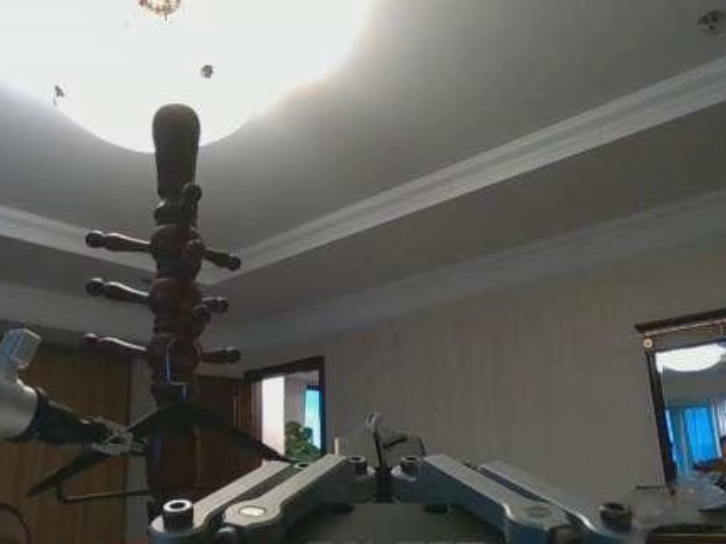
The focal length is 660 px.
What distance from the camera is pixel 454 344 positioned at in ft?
14.209

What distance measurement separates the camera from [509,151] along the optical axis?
10.220 ft

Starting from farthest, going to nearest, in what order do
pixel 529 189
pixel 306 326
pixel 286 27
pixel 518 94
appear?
1. pixel 306 326
2. pixel 529 189
3. pixel 518 94
4. pixel 286 27

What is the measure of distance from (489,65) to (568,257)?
5.755ft

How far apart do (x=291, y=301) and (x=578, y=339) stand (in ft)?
7.173

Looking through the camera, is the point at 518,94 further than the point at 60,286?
No

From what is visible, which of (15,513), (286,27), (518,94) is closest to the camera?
(286,27)

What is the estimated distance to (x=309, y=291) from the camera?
480.3 cm

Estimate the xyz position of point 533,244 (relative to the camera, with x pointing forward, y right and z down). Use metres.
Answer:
(4.072, 1.047, -0.165)

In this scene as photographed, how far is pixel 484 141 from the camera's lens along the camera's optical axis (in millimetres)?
3062

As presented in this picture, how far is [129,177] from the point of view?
3170 millimetres

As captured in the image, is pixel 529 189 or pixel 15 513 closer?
pixel 529 189

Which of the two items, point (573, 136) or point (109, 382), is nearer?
point (573, 136)

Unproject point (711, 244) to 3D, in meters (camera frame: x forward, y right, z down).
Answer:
(3.437, 1.807, -0.140)

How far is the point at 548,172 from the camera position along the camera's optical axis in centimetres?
311.8

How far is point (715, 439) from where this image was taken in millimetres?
3187

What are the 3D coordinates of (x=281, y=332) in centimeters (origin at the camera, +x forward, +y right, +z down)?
(546.4, -68.6, 51.8)

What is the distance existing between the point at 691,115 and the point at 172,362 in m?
2.457

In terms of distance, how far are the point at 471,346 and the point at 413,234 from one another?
930mm

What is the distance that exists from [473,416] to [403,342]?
0.761 meters

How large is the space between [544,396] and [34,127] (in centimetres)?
301.5

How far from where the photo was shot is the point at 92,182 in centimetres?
320.5

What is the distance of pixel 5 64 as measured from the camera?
7.545 feet
